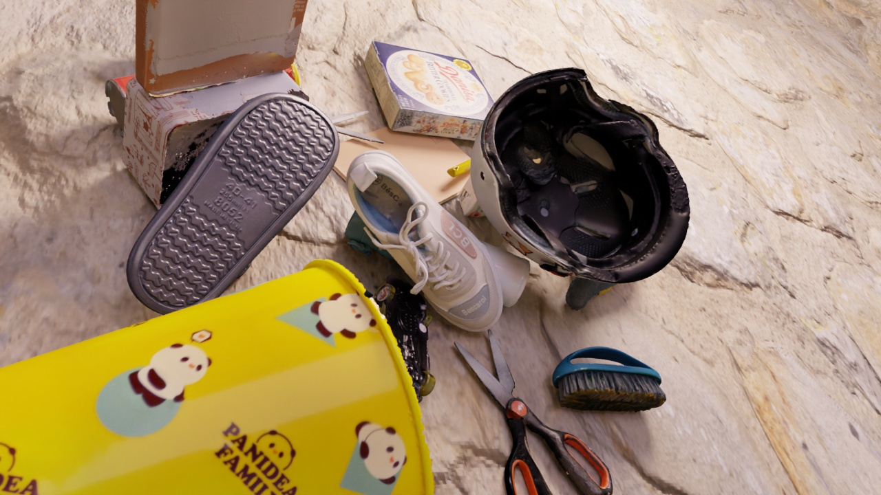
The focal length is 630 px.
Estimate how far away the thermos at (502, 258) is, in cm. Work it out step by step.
Edges: (349, 219), (525, 285)
True span across the view ≈ 22.4 cm
Apparent span = sqrt((525 - 349)^2 + (285 - 219)^2) = 188 px
Distance = focal length * true span / apparent span = 630 * 22.4 / 188 = 75.1 cm
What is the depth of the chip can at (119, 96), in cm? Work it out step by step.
Edges: (108, 108), (294, 63)
True span across the view ≈ 23.1 cm
Apparent span = sqrt((294 - 108)^2 + (108 - 63)^2) = 191 px
Distance = focal length * true span / apparent span = 630 * 23.1 / 191 = 76.2 cm
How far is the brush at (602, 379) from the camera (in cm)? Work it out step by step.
Edges: (551, 378), (661, 380)
True span across the view ≈ 12.8 cm
Apparent span = sqrt((661 - 551)^2 + (380 - 378)^2) = 110 px
Distance = focal length * true span / apparent span = 630 * 12.8 / 110 = 73.3 cm
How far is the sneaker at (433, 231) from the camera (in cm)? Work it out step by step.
Edges: (348, 167), (499, 318)
True span across the view ≈ 22.7 cm
Apparent span = sqrt((499 - 348)^2 + (318 - 167)^2) = 214 px
Distance = focal length * true span / apparent span = 630 * 22.7 / 214 = 66.8 cm
